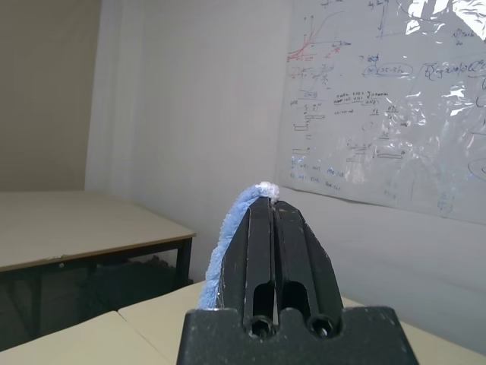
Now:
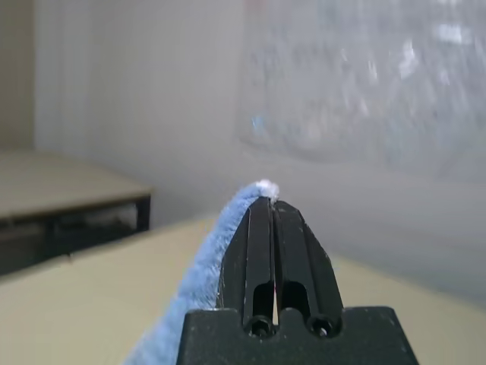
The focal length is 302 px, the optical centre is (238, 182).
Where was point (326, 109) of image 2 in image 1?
[370, 152]
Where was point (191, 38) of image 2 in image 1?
[232, 85]
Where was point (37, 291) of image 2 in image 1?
[89, 345]
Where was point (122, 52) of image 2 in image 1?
[165, 99]
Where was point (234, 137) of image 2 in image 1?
[274, 179]
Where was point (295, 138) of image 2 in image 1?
[338, 181]
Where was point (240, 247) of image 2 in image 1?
on the gripper
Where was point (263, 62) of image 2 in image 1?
[303, 107]
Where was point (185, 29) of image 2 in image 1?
[226, 77]
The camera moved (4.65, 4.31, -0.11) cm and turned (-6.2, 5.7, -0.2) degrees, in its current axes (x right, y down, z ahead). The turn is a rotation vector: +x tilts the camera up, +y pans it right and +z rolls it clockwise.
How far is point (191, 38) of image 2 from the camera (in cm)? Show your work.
In image 1: (232, 85)
Lens distortion: small
Without the rotation = (232, 85) rotated by (6.2, -5.7, 0.2) degrees = (201, 47)
Shift in x = 201 − 191 = 10 px
Pixels from centre = 201 − 238 = -37 px
Depth = (focal length × move right − pixels from centre × move ahead) ÷ shift = (302 × 4.65 − (-37) × (-0.11)) ÷ 10 = (1404.3 − 4.07) ÷ 10 = 1400.23 ÷ 10 = 140.0 cm
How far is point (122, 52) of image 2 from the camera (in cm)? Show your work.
In image 1: (165, 99)
Lens distortion: small
Without the rotation = (165, 99) rotated by (6.2, -5.7, 0.2) degrees = (129, 59)
Shift in x = 129 − 122 = 7 px, too small to triangulate
Depth ≈ 167.3 cm
